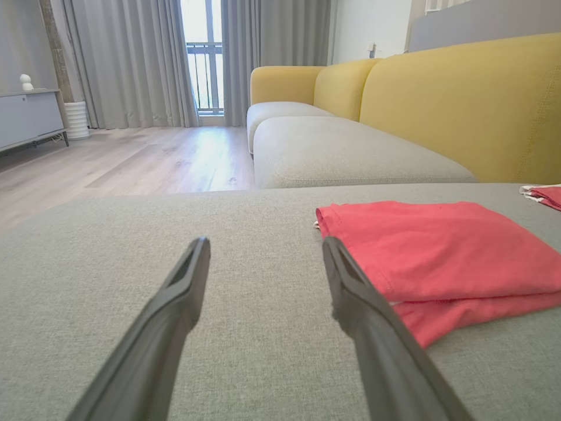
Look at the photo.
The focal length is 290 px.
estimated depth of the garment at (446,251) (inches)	10.1
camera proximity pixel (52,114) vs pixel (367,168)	pixel (367,168)
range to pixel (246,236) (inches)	12.9
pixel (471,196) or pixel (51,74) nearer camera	pixel (471,196)
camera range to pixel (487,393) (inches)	7.1
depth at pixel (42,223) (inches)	15.0
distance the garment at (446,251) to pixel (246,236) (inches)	7.8
